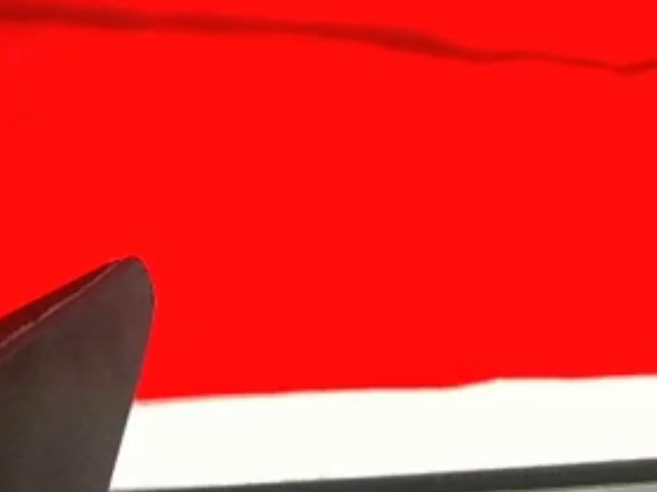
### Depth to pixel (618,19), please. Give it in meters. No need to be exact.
0.22 meters

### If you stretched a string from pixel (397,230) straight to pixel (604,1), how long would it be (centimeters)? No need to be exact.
8 centimeters

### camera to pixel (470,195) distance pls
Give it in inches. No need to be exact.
10 inches

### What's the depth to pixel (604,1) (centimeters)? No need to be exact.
22 centimeters

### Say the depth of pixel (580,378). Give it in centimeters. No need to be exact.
29 centimeters

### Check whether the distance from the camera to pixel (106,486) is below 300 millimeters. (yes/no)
yes

